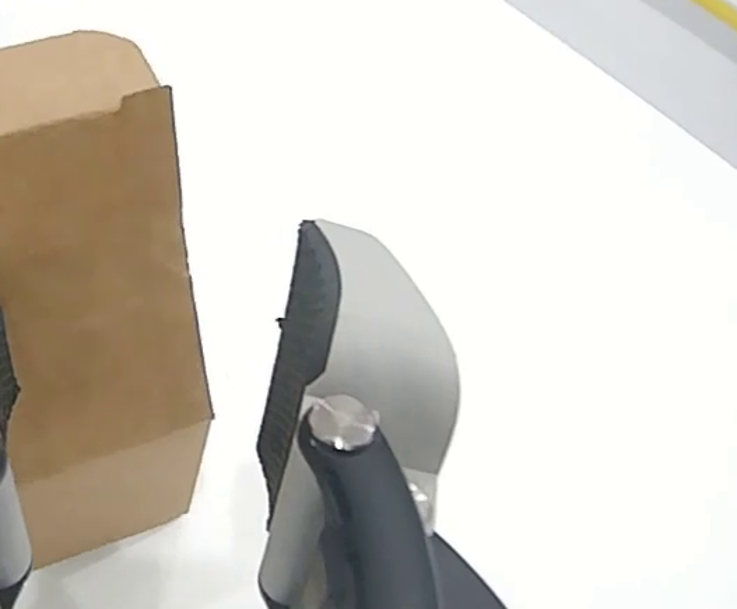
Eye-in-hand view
Prompt: The surface at (481, 451) — depth? Answer in cm. A rough figure will do.
Response: 29 centimetres

Prompt: What depth would a depth sensor at the camera report for the surface at (241, 217)? Answer in cm. A rough figure will do.
Response: 31 centimetres

Prompt: Please report the distance between the lens and the surface at (718, 430). Answer in cm. A rough figure will do.
Response: 34 centimetres

